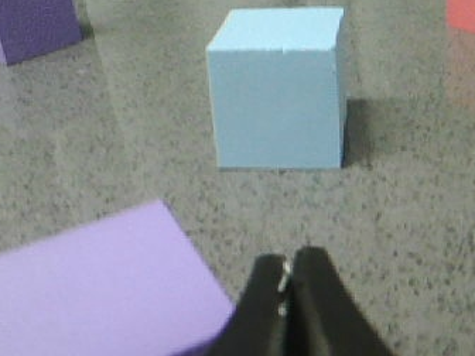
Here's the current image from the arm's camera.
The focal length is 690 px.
Query: how much further forward from fingertips to the light purple cube
No need to be exact.
Result: Approximately 3 cm.
Query: how to center the jaws on the light purple cube? left or right, up or down, how much
No need to be exact.
Result: Shift 5 cm left and 3 cm down.
